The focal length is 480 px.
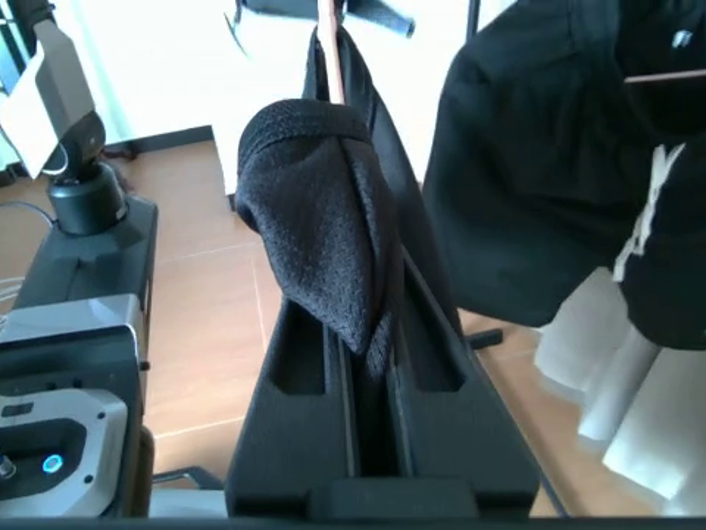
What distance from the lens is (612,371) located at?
3.433 feet

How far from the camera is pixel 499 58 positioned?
0.51 meters

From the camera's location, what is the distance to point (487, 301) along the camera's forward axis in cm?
69.0

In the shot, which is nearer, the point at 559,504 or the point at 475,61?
the point at 475,61

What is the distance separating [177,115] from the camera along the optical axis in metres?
2.45

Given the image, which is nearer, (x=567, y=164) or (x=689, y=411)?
(x=567, y=164)

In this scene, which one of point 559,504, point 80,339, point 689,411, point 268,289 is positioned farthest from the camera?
point 268,289

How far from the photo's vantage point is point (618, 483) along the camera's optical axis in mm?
1134

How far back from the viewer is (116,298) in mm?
509

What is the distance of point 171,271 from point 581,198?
1561mm

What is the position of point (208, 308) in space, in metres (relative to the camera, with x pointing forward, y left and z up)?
(1.605, 0.504, -0.151)

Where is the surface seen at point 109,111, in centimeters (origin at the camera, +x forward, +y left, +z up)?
(235.1, 126.9, 80.4)

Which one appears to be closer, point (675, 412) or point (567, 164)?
point (567, 164)

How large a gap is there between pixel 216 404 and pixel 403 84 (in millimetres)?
1276

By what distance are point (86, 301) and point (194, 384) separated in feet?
3.03

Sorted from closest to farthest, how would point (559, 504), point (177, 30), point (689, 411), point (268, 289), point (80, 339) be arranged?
point (80, 339)
point (689, 411)
point (559, 504)
point (268, 289)
point (177, 30)

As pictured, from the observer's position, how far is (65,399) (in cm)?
42.0

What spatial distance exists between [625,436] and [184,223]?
173.9 cm

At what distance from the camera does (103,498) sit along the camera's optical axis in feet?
1.19

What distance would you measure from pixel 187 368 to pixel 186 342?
114mm

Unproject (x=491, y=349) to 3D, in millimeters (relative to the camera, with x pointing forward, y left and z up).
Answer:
(1476, -425, -260)

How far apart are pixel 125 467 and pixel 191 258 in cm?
150.9

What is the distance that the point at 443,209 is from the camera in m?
0.62
